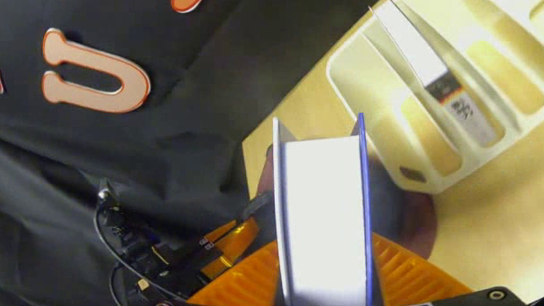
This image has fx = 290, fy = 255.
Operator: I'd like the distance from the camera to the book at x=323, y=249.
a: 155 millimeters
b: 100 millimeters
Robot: b
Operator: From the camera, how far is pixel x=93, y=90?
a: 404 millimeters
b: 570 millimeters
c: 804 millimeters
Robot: b
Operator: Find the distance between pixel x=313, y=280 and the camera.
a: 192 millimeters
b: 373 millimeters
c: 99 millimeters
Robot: c
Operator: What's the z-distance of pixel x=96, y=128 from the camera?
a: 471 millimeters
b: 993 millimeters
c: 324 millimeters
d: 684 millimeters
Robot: d
